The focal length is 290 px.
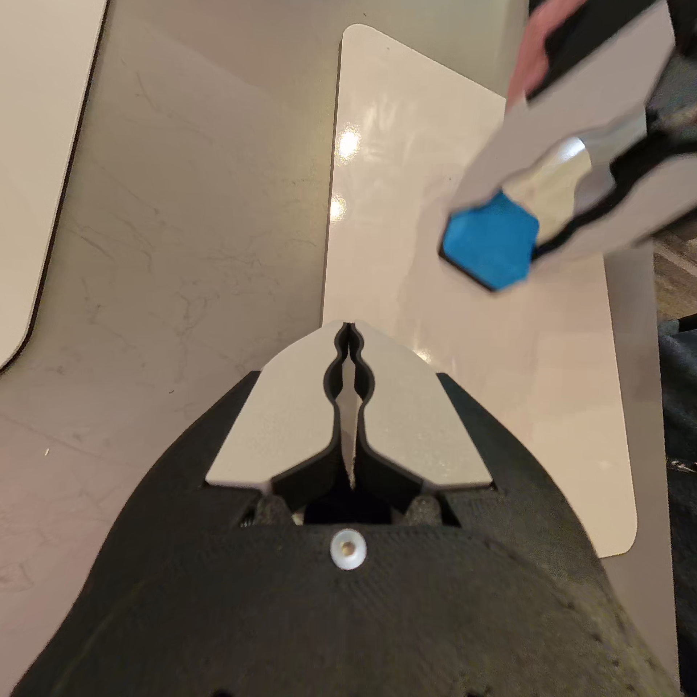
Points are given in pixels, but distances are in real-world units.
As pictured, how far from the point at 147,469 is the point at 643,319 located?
0.355 meters

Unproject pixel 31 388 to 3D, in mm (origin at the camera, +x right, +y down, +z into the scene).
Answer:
(-112, 14, 103)

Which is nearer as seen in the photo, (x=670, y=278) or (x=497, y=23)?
(x=497, y=23)

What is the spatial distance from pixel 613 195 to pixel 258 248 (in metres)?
0.176

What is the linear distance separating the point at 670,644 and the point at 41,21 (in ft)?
1.559

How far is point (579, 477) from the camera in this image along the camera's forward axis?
188mm

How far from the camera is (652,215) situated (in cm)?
13.7

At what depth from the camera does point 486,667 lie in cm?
3.8

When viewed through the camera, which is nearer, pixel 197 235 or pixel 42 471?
pixel 42 471

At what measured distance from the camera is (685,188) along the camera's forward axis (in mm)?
126

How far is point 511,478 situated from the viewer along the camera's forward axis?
64 millimetres

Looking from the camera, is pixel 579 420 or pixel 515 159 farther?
pixel 579 420

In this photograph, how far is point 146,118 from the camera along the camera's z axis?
0.132 meters

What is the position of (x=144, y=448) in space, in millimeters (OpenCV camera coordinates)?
(-78, 38, 112)

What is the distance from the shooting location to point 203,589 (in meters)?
0.045

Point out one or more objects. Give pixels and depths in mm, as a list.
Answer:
- glossy whiteboard [396,158]: 179 mm

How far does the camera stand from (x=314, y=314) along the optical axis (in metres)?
0.145

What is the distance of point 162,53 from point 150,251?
0.101 meters
